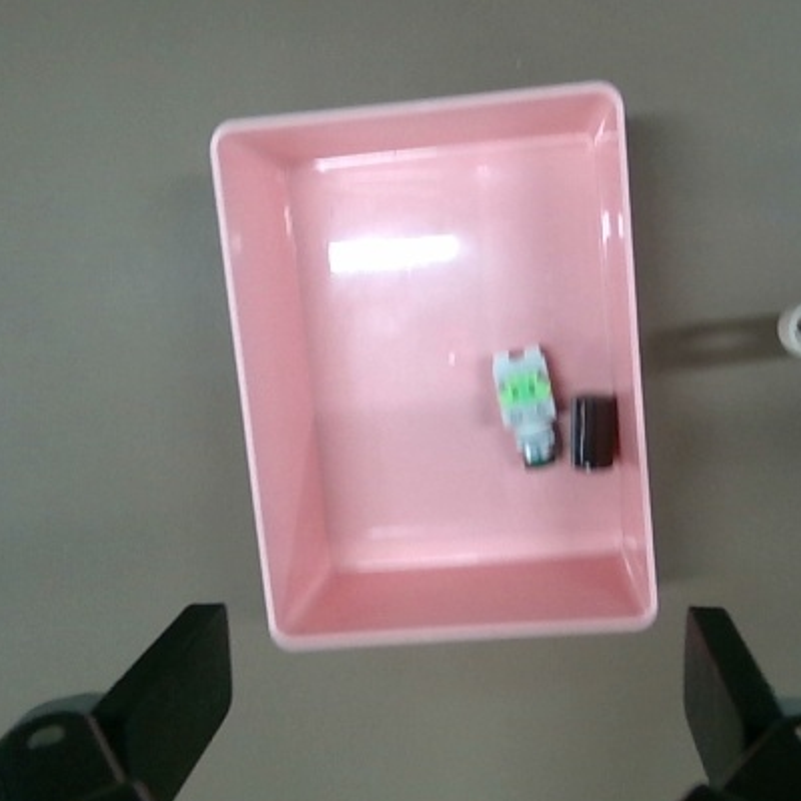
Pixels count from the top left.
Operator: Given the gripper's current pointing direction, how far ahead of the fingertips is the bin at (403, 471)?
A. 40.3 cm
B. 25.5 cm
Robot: A. 40.3 cm
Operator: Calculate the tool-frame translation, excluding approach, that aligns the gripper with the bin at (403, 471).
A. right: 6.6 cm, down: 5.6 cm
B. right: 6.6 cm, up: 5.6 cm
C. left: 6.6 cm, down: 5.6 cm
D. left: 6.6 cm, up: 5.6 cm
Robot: C. left: 6.6 cm, down: 5.6 cm
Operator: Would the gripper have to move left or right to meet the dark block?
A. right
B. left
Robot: A. right
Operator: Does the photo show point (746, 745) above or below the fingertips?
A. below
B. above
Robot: A. below
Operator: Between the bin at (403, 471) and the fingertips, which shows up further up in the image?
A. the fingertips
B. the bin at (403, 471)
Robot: B. the bin at (403, 471)
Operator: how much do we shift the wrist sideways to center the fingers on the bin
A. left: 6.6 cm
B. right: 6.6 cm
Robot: A. left: 6.6 cm
